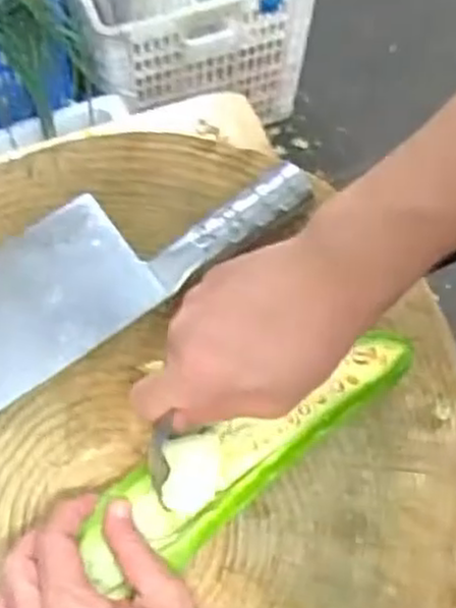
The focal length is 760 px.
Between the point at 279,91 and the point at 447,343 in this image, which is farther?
the point at 279,91

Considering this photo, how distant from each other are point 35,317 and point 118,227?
8.0 cm

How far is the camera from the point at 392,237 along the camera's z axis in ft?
1.12

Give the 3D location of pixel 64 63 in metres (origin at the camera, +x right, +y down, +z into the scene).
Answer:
(-0.272, -0.394, 1.297)

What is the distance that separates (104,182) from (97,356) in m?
0.12

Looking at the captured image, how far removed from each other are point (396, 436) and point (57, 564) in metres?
0.21

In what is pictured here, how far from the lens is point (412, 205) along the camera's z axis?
33.3 centimetres

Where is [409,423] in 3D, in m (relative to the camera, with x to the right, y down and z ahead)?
(0.110, 0.073, 0.459)

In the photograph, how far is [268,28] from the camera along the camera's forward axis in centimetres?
144.2

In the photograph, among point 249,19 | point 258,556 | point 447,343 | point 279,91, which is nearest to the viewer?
point 258,556

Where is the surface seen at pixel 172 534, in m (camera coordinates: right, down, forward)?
(-0.031, 0.129, 0.413)

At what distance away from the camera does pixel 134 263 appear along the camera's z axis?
0.49 metres

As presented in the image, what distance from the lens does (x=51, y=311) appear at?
0.49m

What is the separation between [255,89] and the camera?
155.5cm

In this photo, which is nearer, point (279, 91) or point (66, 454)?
point (66, 454)

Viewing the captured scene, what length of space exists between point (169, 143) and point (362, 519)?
28.3cm

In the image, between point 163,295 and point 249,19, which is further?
point 249,19

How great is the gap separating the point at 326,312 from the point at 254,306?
1.33 inches

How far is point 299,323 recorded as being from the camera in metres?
0.36

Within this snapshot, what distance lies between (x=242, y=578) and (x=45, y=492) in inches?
5.05

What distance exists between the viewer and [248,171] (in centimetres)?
52.4

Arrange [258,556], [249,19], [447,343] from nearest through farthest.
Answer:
[258,556], [447,343], [249,19]

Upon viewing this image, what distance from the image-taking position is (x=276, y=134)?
1663mm
